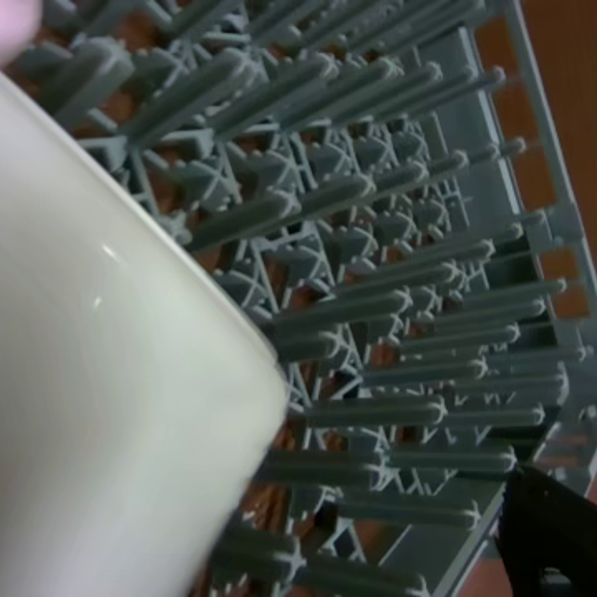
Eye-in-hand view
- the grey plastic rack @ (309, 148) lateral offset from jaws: 1.1 centimeters to the right
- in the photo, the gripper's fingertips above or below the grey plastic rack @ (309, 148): below
